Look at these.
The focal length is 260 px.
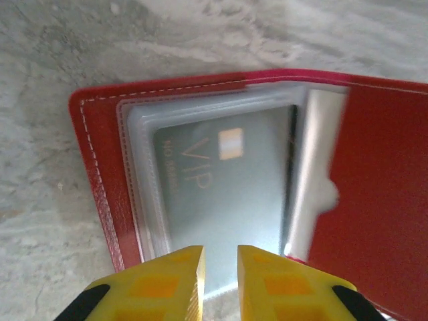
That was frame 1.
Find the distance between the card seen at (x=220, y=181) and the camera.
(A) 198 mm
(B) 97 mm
B
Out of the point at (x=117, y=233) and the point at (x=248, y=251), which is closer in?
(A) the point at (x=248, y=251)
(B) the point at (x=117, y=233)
A
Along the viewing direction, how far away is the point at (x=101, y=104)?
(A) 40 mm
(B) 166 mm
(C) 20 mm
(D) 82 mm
D
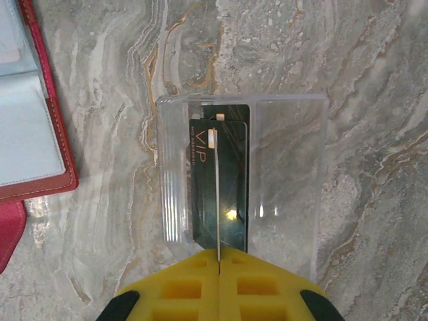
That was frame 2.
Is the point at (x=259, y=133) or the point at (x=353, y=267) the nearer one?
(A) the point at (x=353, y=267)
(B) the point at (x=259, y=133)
B
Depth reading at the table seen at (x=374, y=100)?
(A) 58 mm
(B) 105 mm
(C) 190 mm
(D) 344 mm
C
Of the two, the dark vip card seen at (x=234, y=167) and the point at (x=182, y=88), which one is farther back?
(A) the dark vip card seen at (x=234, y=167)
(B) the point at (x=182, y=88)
B
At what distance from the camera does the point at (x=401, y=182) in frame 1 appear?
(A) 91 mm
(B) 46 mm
A
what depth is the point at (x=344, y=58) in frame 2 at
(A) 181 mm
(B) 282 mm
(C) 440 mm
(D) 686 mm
A
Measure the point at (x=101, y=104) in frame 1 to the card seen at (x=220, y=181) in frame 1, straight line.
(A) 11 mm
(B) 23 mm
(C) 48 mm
C
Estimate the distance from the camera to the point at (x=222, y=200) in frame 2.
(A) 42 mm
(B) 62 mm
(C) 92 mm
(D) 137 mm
C
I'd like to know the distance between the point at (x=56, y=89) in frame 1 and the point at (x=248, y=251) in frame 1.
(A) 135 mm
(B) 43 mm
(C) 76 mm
C
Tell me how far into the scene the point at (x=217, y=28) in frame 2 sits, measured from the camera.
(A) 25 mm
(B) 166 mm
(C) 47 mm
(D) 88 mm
B
